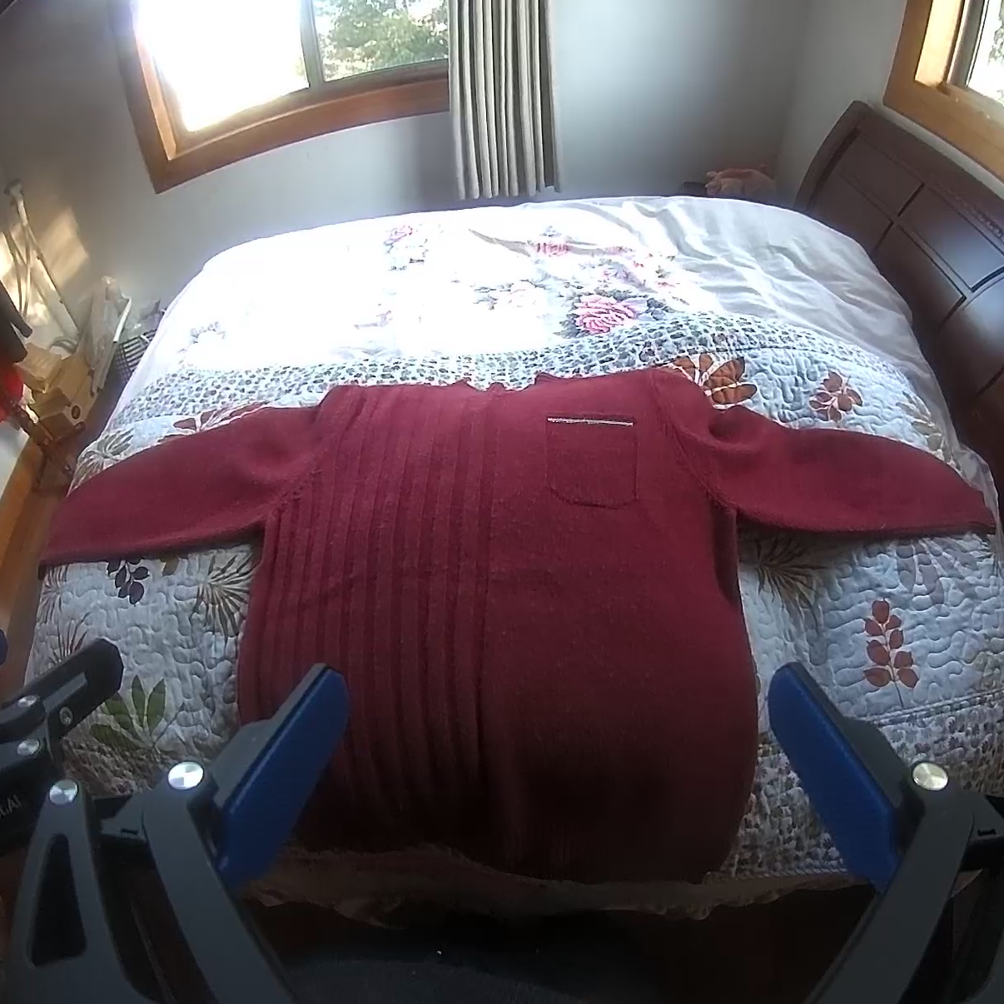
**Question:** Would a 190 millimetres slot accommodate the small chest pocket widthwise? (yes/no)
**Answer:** Yes

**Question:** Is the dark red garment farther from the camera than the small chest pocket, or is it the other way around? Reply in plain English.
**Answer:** My answer is the small chest pocket.

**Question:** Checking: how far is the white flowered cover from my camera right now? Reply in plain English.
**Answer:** The depth is 447 millimetres.

